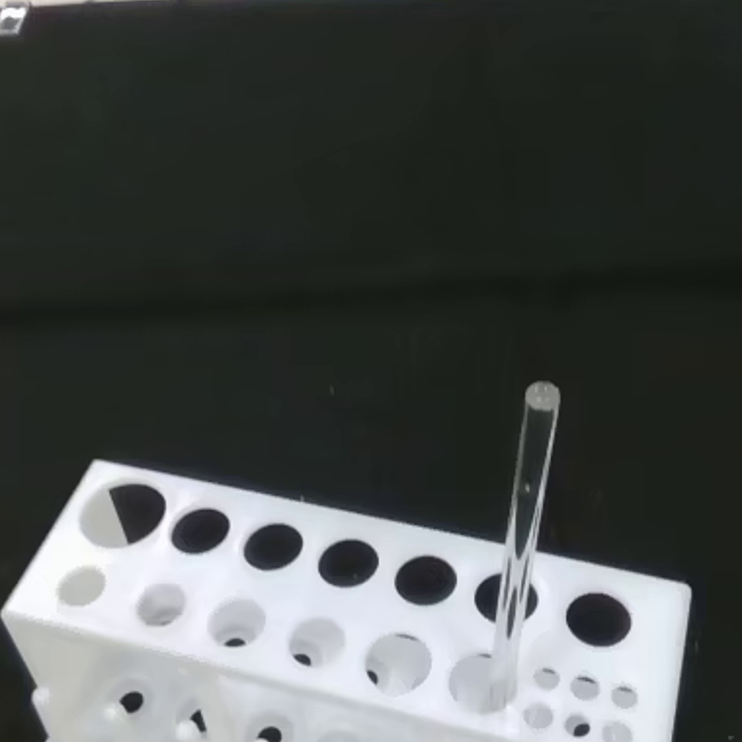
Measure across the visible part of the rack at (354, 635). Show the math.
Physical size ≈ 22.8 cm
Opposite edges: (7, 604), (679, 695)
Size in the image = √((679 − 7)² + (695 − 604)²) = 678 px
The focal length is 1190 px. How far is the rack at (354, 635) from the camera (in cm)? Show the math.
Depth = focal length × physical size / size in the image = 1190 × 22.8 / 678 = 40.0 cm
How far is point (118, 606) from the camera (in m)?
0.413
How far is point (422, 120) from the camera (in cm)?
76.8
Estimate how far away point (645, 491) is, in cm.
54.6
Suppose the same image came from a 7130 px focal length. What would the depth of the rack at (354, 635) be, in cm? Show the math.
Depth = focal length × physical size / size in the image = 7130 × 22.8 / 678 = 239.8 cm
